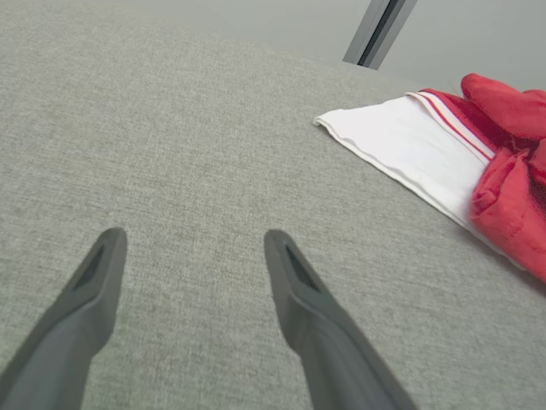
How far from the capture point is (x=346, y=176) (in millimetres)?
215

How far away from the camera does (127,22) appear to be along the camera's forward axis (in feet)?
0.990

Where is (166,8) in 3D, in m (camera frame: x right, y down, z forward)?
(-0.179, -0.335, 0.611)

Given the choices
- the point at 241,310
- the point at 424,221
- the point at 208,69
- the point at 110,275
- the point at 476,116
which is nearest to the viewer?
the point at 110,275

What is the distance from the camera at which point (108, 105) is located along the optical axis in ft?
0.640

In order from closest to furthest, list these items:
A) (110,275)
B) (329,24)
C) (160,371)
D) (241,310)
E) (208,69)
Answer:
1. (110,275)
2. (160,371)
3. (241,310)
4. (208,69)
5. (329,24)

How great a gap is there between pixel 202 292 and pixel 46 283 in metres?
0.055

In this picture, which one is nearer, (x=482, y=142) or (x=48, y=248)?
(x=48, y=248)

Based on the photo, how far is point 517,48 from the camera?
0.712 meters

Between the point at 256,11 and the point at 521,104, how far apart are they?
1.582 feet

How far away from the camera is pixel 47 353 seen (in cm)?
6.1

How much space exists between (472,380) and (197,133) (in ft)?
0.541

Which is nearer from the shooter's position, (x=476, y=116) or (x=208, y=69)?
(x=208, y=69)

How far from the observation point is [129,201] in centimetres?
15.1

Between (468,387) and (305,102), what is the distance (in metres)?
0.194

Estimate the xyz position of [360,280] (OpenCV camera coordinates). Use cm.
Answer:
(3.6, 3.2, 16.4)

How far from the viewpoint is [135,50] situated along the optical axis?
0.258m

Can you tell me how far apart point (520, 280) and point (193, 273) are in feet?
0.530

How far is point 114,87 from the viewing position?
211 mm

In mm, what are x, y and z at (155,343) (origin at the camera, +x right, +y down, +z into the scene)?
(-38, 46, 116)

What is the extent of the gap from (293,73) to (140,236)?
0.220m

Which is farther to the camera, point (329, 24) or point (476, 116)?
point (329, 24)

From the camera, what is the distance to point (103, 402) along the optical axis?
9.9cm
